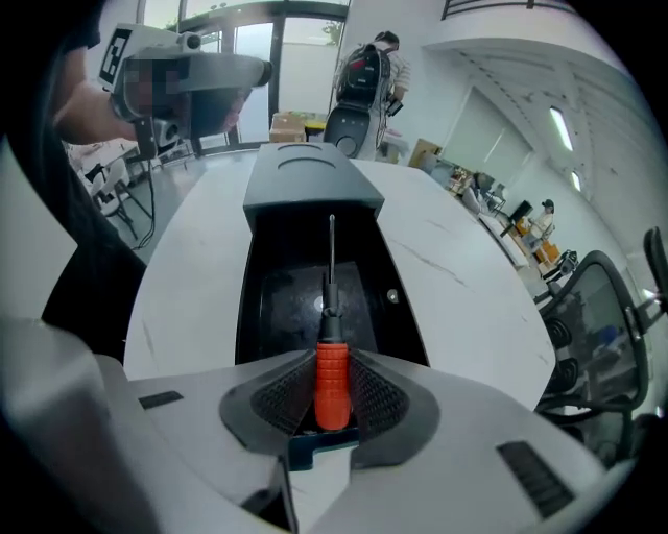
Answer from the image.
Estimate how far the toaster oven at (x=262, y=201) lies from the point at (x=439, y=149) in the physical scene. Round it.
I can't spot any toaster oven.
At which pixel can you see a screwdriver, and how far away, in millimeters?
(x=330, y=368), 85 mm
